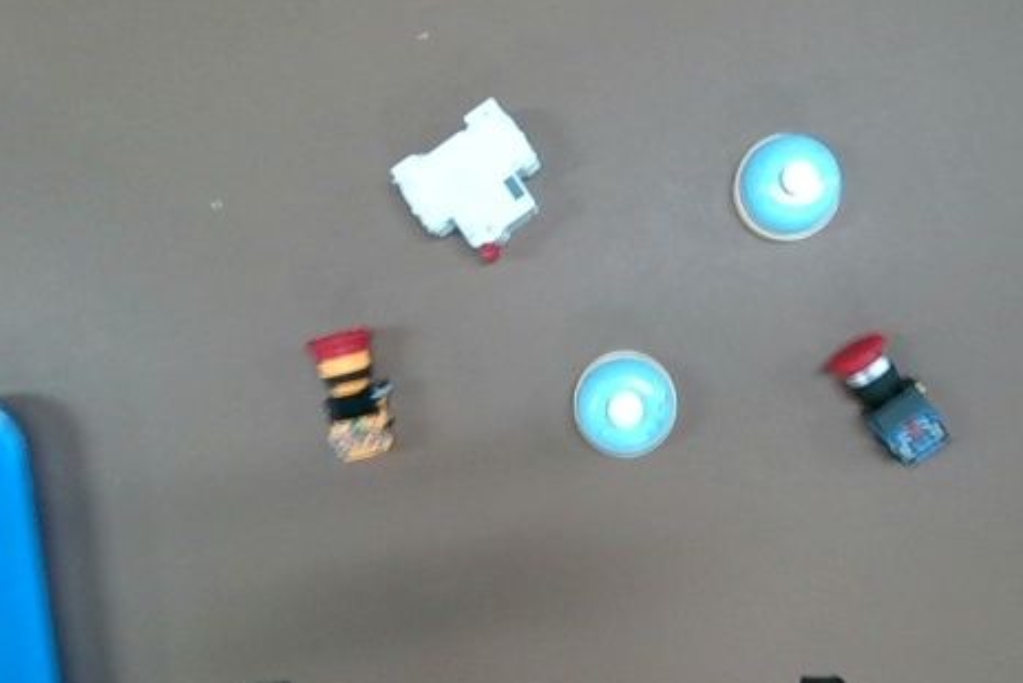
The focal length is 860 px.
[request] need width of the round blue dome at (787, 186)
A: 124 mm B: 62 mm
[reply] B
